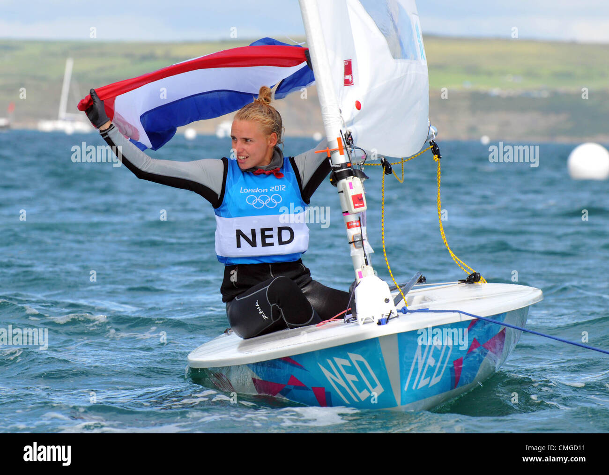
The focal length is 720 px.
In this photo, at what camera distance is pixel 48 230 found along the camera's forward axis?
12.4m

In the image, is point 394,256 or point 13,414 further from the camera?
point 394,256

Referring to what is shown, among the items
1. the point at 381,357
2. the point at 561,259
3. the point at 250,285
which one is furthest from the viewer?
the point at 561,259

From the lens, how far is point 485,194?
22.5m

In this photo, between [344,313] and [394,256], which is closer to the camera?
[344,313]

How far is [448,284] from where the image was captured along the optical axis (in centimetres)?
554

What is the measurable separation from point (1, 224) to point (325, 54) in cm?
1050

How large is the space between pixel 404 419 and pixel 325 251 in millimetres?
7501

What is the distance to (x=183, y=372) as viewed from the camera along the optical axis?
5.32 metres

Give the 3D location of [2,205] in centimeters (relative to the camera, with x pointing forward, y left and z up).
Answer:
(1572, 660, 69)

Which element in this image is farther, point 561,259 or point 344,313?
point 561,259

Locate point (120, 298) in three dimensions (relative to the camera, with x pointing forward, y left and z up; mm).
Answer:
(7902, 2022, -665)

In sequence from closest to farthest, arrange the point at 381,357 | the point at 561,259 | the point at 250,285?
the point at 381,357 → the point at 250,285 → the point at 561,259

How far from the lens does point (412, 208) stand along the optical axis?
58.4 feet

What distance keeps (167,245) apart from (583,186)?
66.3ft

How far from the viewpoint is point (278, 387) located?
13.5 feet

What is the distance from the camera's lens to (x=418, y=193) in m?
22.3

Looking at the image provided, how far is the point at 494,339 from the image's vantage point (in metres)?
4.36

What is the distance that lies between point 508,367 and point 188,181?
287 cm

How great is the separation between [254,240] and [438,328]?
1244 millimetres

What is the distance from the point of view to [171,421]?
408 cm

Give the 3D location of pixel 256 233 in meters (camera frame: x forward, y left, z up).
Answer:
(4.34, 0.29, 0.03)

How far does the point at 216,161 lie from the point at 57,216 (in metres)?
10.9
